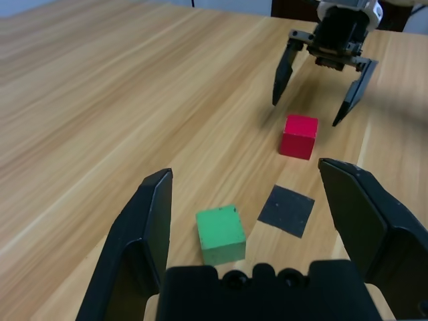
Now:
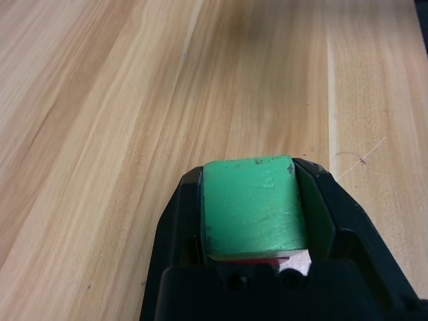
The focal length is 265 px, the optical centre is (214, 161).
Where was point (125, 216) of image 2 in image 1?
[220, 177]
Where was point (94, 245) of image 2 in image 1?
[200, 186]
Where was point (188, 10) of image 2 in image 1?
hidden
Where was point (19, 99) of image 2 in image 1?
[174, 109]
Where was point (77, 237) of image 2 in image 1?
[192, 179]
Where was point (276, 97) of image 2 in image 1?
[325, 142]
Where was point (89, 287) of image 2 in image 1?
[193, 203]
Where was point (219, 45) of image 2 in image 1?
[295, 108]
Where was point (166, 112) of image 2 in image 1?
[255, 134]
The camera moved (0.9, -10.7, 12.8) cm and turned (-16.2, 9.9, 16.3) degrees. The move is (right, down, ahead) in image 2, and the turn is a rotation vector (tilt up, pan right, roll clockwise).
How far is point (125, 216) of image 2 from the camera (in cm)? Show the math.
In image 1: (220, 177)
Lens distortion: small
Without the rotation = (220, 177) rotated by (16.2, -9.9, -16.3) degrees = (167, 106)
Disparity in y = 106 - 216 = -110 px
Pixels from centre = 106 - 161 = -55 px
Depth = (focal length * move down - pixels from centre * move ahead) / disparity = (265 * (-10.7) - (-55) * 12.8) / (-110) = (-2835.5 - (-704)) / (-110) = -2131.5 / (-110) = 19.4 cm
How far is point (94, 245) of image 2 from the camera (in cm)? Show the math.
In image 1: (200, 186)
Lens distortion: small
Without the rotation = (200, 186) rotated by (16.2, -9.9, -16.3) degrees = (150, 121)
Disparity in y = 121 - 245 = -124 px
Pixels from centre = 121 - 161 = -40 px
Depth = (focal length * move down - pixels from centre * move ahead) / disparity = (265 * (-10.7) - (-40) * 12.8) / (-124) = (-2835.5 - (-512)) / (-124) = -2323.5 / (-124) = 18.7 cm
